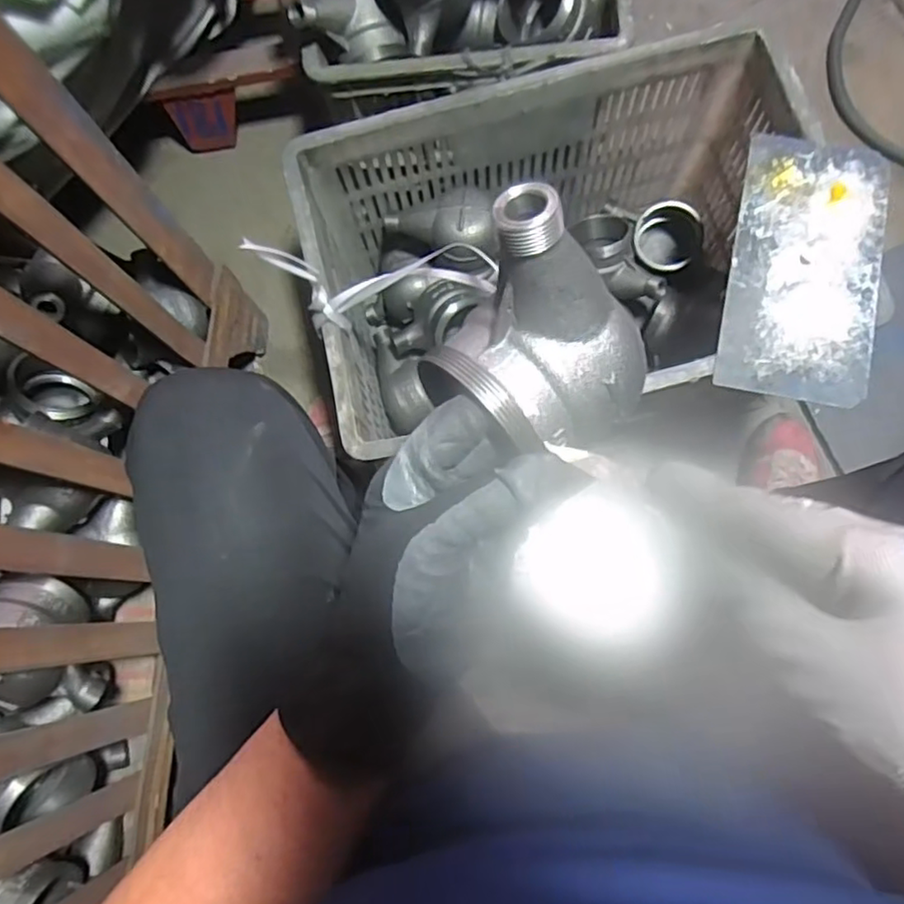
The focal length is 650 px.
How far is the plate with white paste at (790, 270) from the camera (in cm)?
55.9
